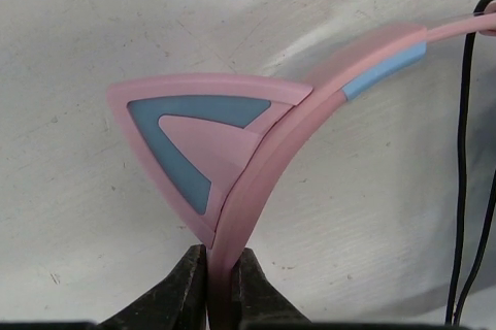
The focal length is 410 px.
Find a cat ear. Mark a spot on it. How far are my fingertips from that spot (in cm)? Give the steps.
Where the fingertips would meet: pixel (223, 256), depth ≈ 14.9 cm
Cat ear: pixel (194, 129), depth ≈ 10.7 cm
Forward = object depth - fingertip depth = 10.7 - 14.9 = -4.2 cm
Right of the fingertips ≈ -0.6 cm
Down from the fingertips ≈ -3.8 cm
Straight-line distance = sqrt(forward^2 + right^2 + down^2) = sqrt((-4.2)^2 + (-0.6)^2 + (-3.8)^2) = 5.7 cm
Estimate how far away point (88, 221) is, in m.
0.18
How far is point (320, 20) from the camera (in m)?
0.14
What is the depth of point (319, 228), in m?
0.19
